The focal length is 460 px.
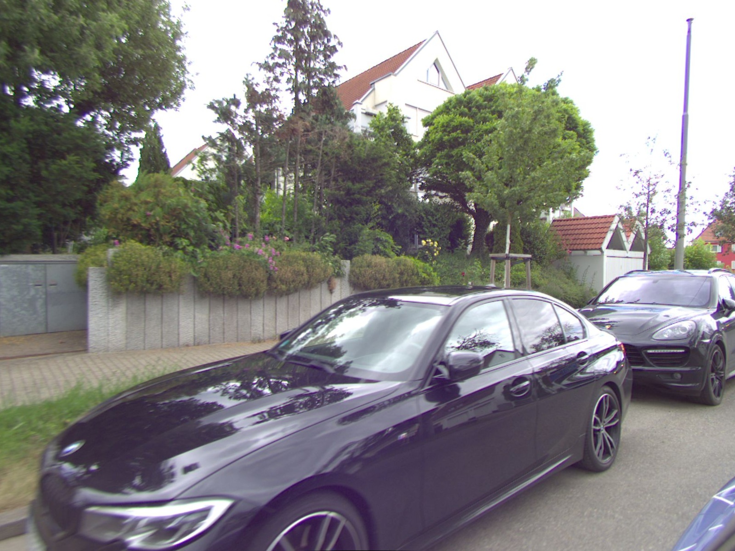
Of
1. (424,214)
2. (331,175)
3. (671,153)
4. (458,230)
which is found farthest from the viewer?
(458,230)

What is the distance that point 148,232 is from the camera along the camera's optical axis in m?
7.95

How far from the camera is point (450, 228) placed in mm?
17473

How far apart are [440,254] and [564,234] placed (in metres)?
7.75

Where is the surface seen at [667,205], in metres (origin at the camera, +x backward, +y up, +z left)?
(-12.87, 1.91, -8.39)

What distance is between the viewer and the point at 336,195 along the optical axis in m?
10.7

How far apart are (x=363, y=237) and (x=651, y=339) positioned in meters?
6.51

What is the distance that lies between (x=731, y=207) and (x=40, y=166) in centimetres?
2733

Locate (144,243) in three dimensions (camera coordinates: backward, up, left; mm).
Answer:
(-7885, 541, 3877)

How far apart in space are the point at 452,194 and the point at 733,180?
15796 mm

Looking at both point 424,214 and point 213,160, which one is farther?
point 424,214

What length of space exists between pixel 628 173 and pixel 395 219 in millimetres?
7416

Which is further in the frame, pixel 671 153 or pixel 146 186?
pixel 671 153

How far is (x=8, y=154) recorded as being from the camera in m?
6.93

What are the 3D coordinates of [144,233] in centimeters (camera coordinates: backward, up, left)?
(-795, 71, 391)

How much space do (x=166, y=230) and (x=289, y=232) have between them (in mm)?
2739

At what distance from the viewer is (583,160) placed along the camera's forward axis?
647 inches

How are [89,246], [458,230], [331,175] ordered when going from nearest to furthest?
1. [89,246]
2. [331,175]
3. [458,230]

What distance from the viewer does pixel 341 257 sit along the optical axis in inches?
425

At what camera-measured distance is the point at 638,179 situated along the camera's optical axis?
42.3ft

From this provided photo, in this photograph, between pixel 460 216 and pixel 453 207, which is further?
pixel 460 216

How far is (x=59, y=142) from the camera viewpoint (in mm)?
7440

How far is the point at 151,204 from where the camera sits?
7956 mm
